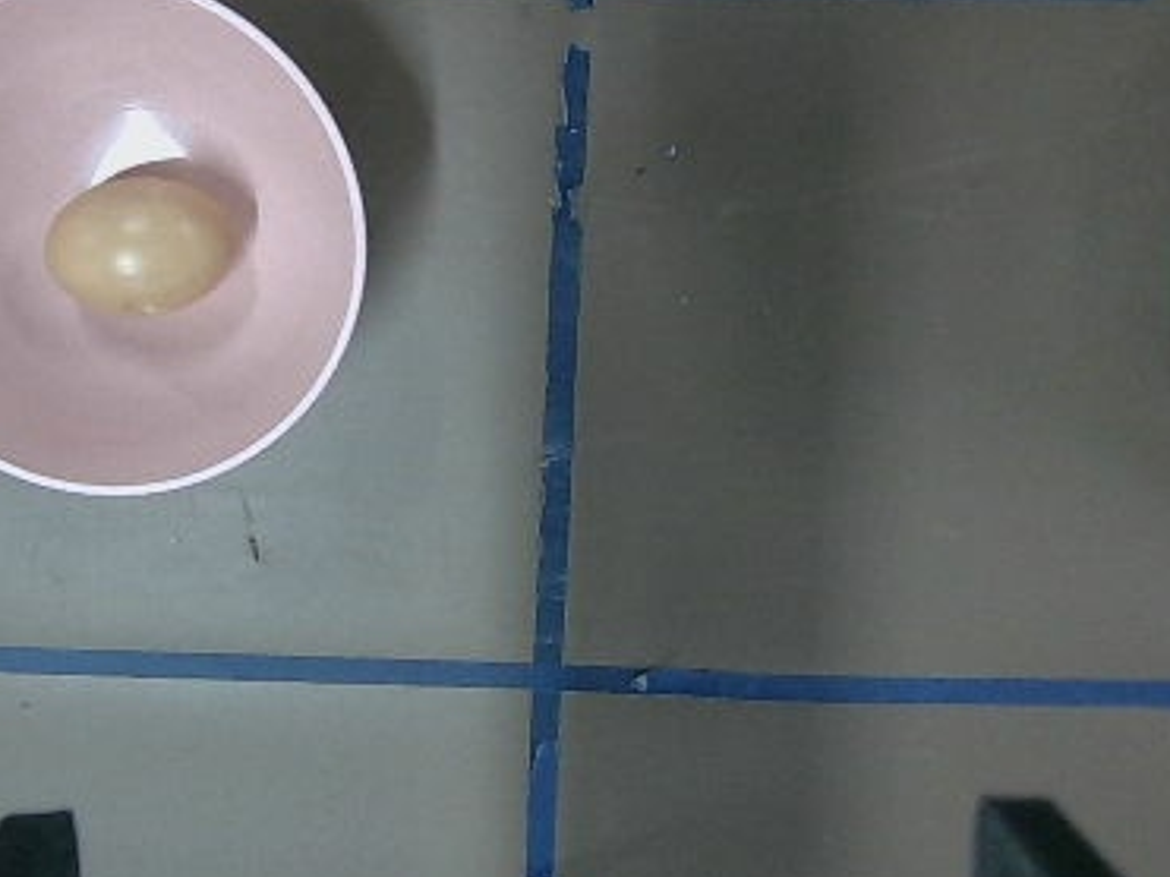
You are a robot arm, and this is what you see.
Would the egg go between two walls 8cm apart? yes
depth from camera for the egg 43.5cm
